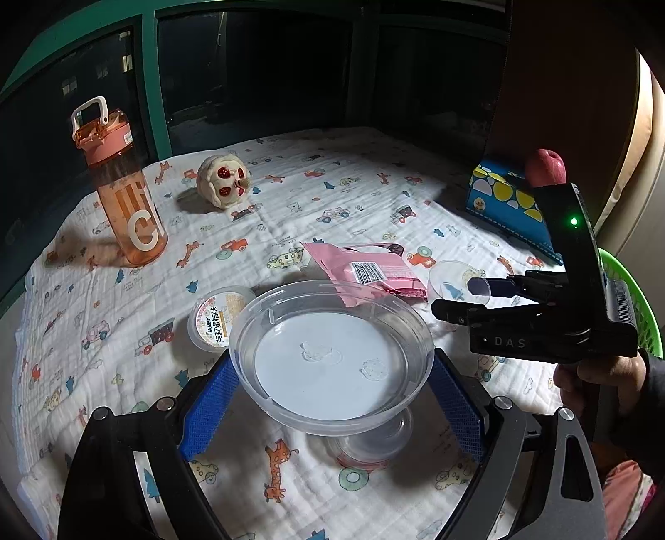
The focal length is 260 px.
The spot at pixel 190,386 to the spot at pixel 449,298, how far? Report lengths in m.
Answer:
0.266 meters.
The spot at pixel 199,464 to the spot at pixel 315,232, how far? Report lengths in m.
Answer:
0.299 meters.
The spot at pixel 377,448 to the spot at pixel 307,122, how far? Report lengths in m.
Answer:
0.764 meters.
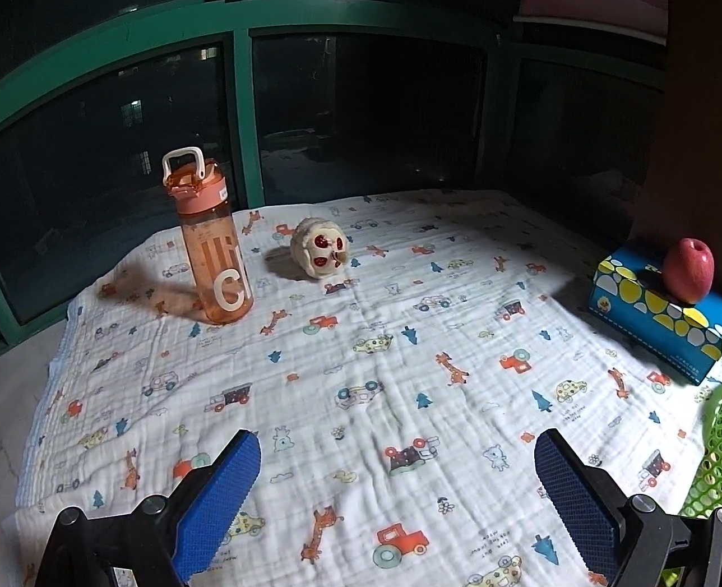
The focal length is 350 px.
The printed white cloth at 396,370 to the spot at pixel 496,60, how far? Report lengths in m.
Answer:
0.810 meters.
The spot at pixel 402,402 to the spot at pixel 334,585, how far? Report lengths in m.
Answer:
0.189 meters.
The spot at pixel 523,426 to the spot at pixel 512,577, how far? Report lengths in m.
Answer:
0.154 meters.
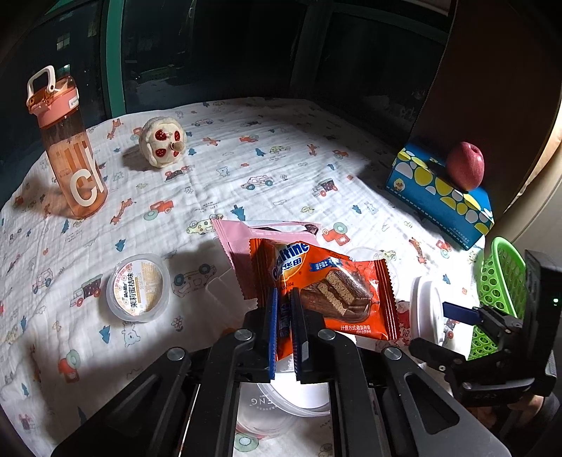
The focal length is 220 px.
The orange snack wrapper at 326,284 to the spot at pixel 269,167, how far? Report lengths in m.
Answer:
0.275 meters.
The spot at pixel 440,205 to the spot at pixel 444,303, how far? Report lengths in m.
Answer:
0.197 meters.
The spot at pixel 313,151 to the spot at pixel 403,78, how far? Report lengths in m.
Answer:
0.408 meters.
